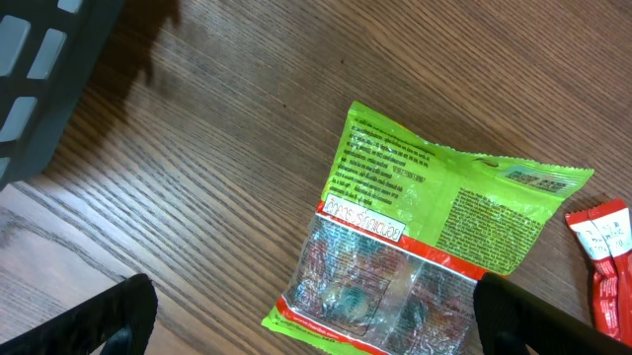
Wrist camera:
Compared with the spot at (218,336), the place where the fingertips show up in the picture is higher.
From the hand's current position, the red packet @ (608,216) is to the right.
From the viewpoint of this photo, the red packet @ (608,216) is 20.3 cm away.
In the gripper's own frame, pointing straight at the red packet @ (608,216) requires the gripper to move down.
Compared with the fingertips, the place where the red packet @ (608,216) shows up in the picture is higher.
